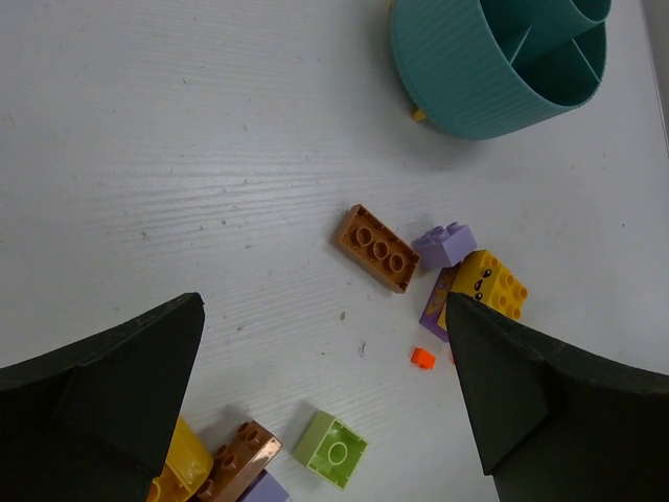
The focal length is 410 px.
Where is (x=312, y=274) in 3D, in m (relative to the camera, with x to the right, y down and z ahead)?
(-0.017, 0.011, 0.267)

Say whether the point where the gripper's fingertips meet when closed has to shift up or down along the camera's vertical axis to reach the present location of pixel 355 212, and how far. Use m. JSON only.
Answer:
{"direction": "up", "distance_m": 0.046}

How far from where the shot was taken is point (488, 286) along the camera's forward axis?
0.905ft

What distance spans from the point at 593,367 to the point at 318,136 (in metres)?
0.235

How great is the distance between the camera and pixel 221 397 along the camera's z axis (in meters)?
0.231

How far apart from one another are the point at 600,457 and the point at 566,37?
0.282 meters

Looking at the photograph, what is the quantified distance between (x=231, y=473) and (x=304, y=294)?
0.108 metres

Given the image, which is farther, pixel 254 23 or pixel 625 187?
pixel 625 187

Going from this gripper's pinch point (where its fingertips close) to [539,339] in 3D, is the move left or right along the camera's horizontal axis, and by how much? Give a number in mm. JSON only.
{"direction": "right", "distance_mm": 54}

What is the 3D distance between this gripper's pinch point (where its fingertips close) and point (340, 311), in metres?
0.128

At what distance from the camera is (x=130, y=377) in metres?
0.100

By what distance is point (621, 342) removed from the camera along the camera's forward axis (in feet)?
1.497

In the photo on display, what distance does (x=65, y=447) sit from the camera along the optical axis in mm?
77

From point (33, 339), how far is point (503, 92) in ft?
0.962

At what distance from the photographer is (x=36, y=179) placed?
0.196 metres

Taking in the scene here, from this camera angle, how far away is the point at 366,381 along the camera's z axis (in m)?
0.281

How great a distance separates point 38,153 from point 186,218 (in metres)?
0.075

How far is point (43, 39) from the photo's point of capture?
20.2 centimetres

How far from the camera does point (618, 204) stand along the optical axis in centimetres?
48.1

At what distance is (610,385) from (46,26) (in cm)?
27.2

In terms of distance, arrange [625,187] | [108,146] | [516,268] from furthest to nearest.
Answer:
1. [625,187]
2. [516,268]
3. [108,146]

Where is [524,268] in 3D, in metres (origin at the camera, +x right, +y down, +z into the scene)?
(0.174, 0.011, 0.380)

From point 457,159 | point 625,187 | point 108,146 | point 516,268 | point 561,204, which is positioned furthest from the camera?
point 625,187

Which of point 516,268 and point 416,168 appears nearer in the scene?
point 416,168

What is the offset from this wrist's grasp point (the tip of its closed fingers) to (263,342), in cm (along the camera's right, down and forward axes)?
(-3.9, 3.5, 9.7)

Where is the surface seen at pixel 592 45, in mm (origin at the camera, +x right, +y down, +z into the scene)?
(193, -160, 306)

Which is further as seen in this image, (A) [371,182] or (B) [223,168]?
(A) [371,182]
